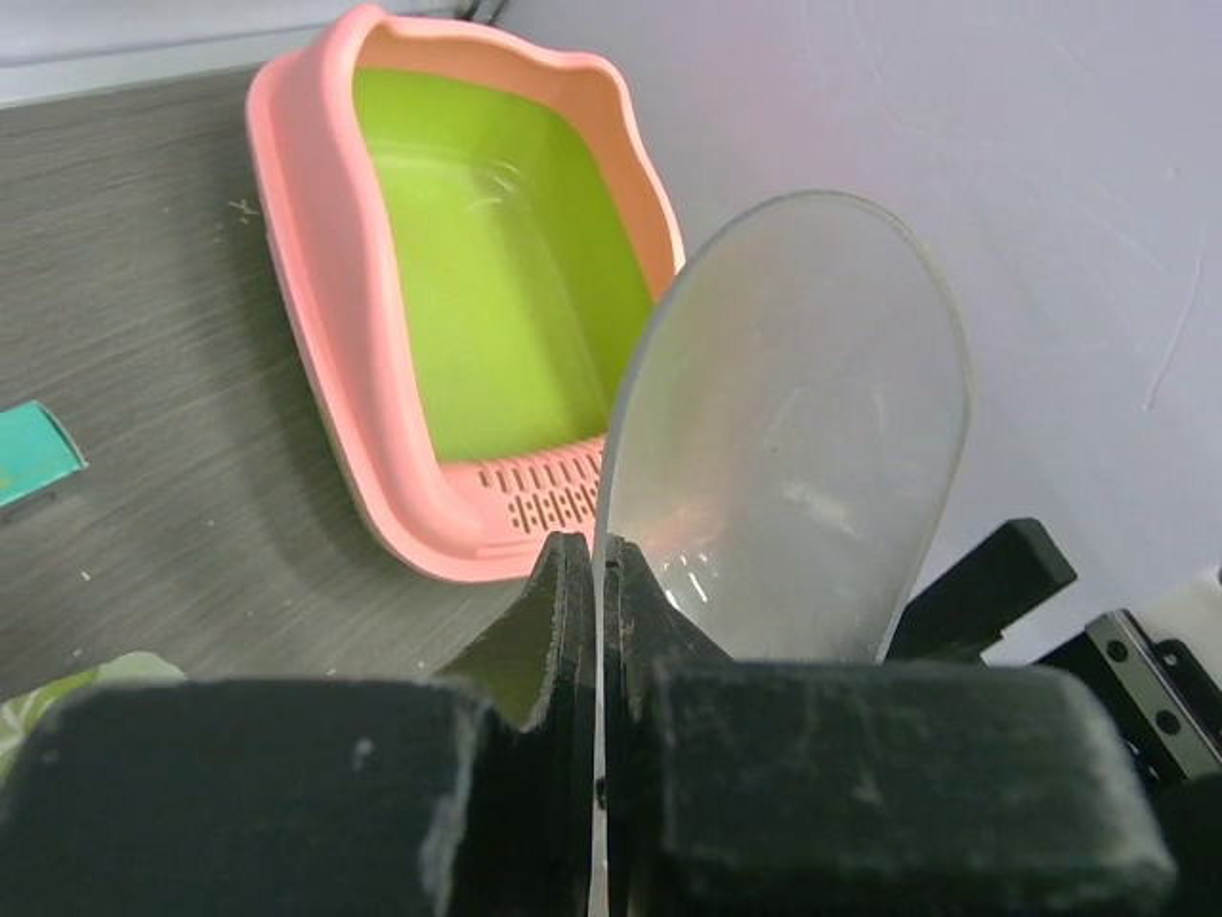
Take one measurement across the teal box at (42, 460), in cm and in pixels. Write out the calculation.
True size ~ 4.6 cm
Endpoints: (42, 407), (42, 503)
Size in pixels = 503 - 407 = 96 px
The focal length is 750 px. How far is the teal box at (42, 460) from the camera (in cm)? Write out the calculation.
Depth = focal length * true size / size in pixels = 750 * 4.6 / 96 = 35.9 cm
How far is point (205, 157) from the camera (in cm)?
49.6
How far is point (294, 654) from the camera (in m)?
0.44
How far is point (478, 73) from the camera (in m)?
0.53
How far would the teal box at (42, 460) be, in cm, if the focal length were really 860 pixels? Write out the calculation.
Depth = focal length * true size / size in pixels = 860 * 4.6 / 96 = 41.2 cm
